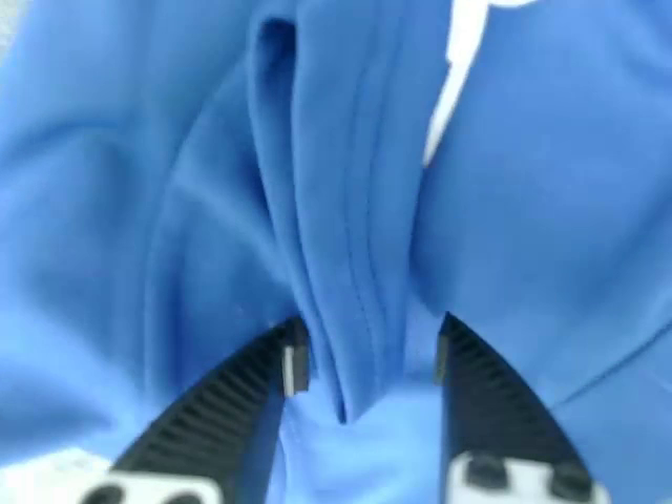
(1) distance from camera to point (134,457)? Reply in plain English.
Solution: Maybe 8.2 centimetres.
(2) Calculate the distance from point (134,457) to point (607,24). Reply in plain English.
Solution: Just about 12.4 centimetres.
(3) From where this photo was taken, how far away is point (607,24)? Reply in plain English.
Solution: That's 9.8 centimetres.
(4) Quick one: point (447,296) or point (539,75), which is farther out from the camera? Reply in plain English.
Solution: Point (447,296) lies farther out.
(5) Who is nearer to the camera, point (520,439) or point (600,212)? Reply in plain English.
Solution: I'd say point (520,439).
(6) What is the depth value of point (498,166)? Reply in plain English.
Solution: Somewhere near 11.2 centimetres.
